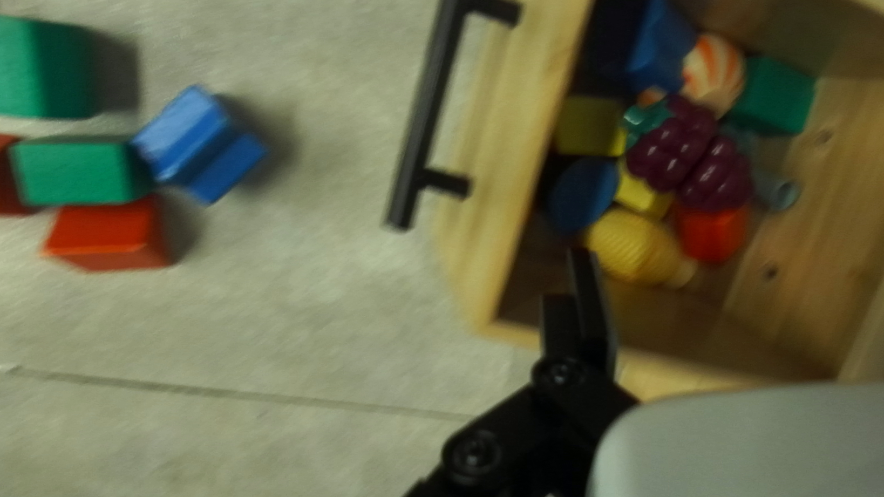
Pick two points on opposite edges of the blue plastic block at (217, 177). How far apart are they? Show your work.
Physical size ≈ 4.0 cm
Edge pixels: (195, 198), (258, 141)
Size in pixels = √((258 − 195)² + (198 − 141)²) = 85 px
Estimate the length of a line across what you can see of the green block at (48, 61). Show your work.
Physical size ≈ 4.0 cm
Edge pixels: (48, 22), (48, 117)
Size in pixels = 117 − 22 = 95 px
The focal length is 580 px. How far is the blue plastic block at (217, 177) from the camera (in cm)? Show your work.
Depth = focal length × physical size / size in pixels = 580 × 4.0 / 85 = 27.3 cm
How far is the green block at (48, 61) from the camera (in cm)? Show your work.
Depth = focal length × physical size / size in pixels = 580 × 4.0 / 95 = 24.4 cm
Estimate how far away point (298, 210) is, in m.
0.313
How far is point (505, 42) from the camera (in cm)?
24.7
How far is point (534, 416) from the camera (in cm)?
10.4
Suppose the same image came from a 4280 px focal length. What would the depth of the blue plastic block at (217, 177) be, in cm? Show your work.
Depth = focal length × physical size / size in pixels = 4280 × 4.0 / 85 = 201.4 cm
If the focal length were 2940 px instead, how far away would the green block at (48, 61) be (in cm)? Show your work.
Depth = focal length × physical size / size in pixels = 2940 × 4.0 / 95 = 123.8 cm
